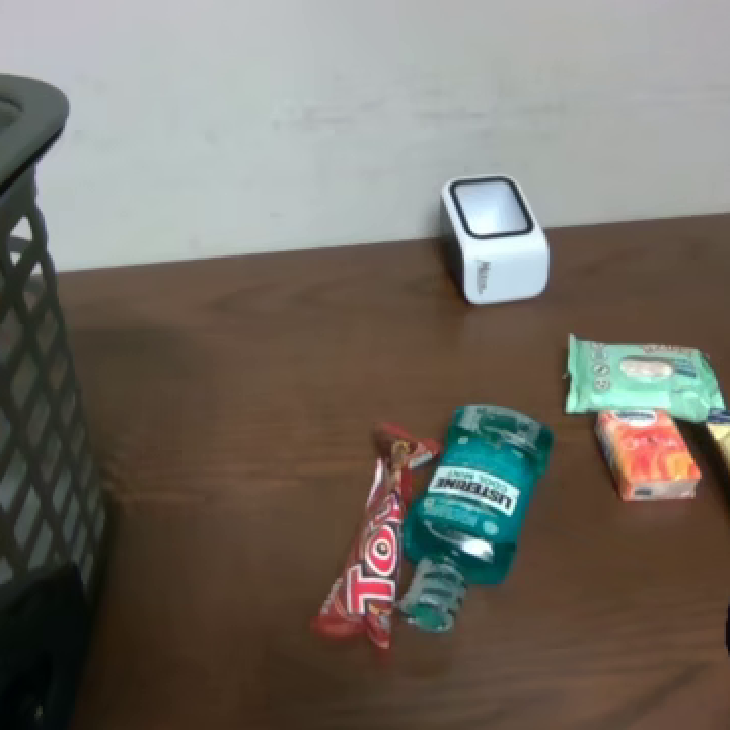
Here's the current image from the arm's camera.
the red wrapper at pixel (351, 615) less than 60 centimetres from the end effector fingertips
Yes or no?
yes

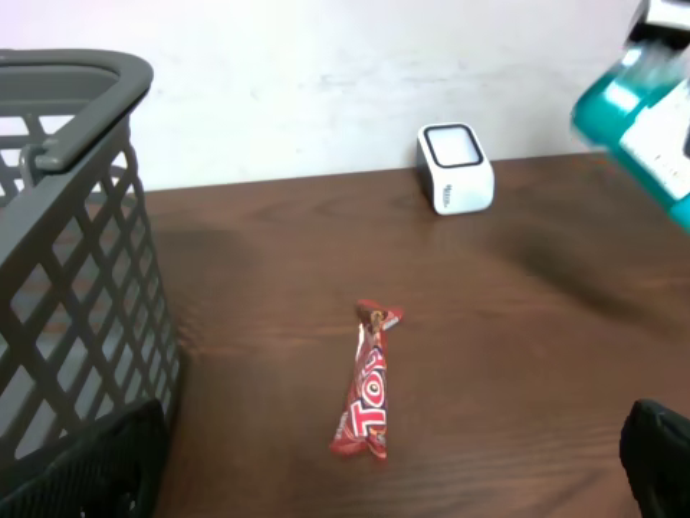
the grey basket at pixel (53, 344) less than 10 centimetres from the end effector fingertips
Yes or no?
no

